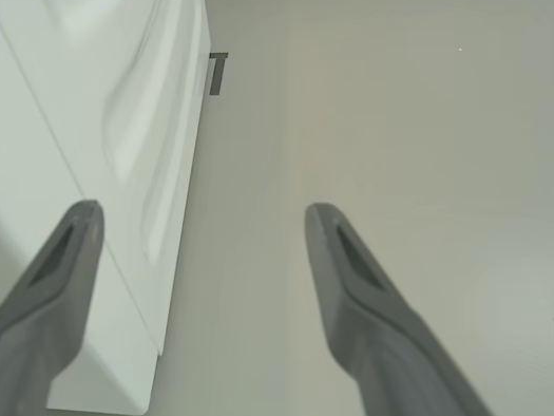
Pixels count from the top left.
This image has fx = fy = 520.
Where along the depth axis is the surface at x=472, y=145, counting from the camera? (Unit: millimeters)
The depth is 567 millimeters.
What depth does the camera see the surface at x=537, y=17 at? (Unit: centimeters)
About 72 centimeters from the camera.
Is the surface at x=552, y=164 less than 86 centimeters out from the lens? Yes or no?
Yes
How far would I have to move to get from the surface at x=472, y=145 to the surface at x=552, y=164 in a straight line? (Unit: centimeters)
The distance is about 7 centimeters.
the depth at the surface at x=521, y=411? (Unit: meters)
Roughly 0.39 meters.
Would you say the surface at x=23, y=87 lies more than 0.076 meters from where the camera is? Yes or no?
Yes
